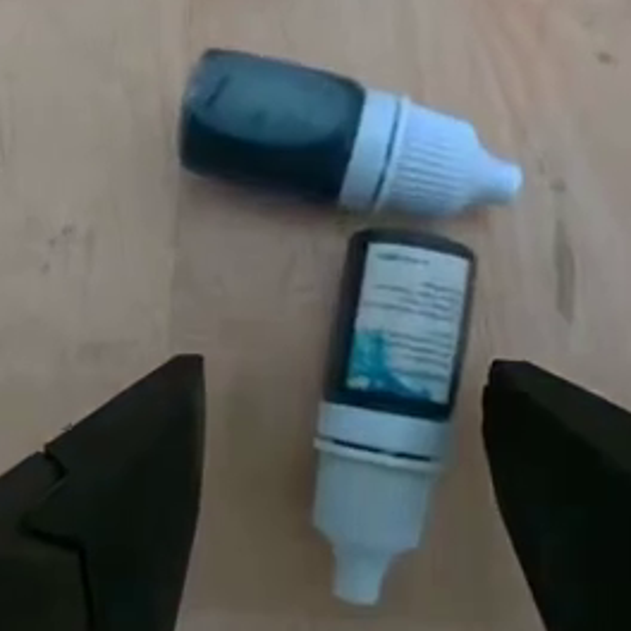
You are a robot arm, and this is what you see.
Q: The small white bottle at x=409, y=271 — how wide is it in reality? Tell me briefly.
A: The real-world width of the small white bottle at x=409, y=271 is close to 0.017 m.
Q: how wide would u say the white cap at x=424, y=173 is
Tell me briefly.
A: The white cap at x=424, y=173 measures 0.015 m across.
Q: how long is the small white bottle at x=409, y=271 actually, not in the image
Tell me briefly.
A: Tip to tip, the small white bottle at x=409, y=271 measures about 0.051 m.
